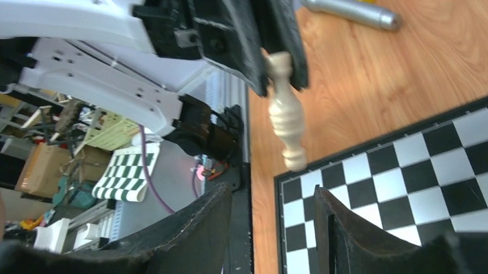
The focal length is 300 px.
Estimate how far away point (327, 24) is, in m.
0.569
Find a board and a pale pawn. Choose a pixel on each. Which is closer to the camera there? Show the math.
Board: at (445, 176), depth: about 32.4 cm
Pale pawn: at (287, 111), depth: about 13.3 cm
Depths: 13.3 < 32.4
Closer: pale pawn
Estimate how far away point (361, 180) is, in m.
0.385
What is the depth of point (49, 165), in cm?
304.5
